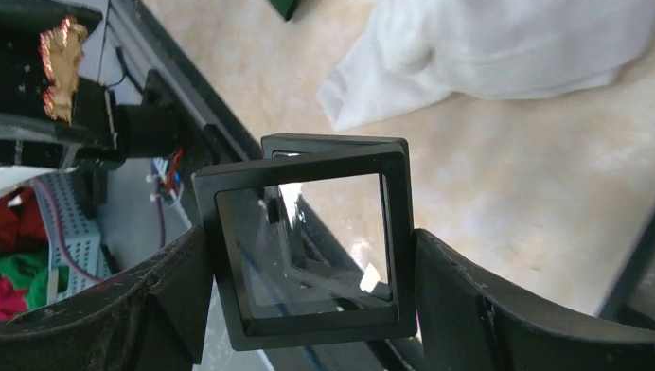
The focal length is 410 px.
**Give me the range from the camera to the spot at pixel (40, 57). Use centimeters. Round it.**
23 centimeters

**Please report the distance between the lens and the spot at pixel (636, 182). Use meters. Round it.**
0.18 meters

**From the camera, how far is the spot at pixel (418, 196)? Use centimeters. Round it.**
26 centimeters

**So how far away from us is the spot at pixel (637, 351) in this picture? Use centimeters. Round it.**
4 centimeters

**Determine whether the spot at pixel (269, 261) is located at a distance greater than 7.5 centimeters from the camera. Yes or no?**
Yes

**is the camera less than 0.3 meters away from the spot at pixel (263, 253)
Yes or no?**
Yes

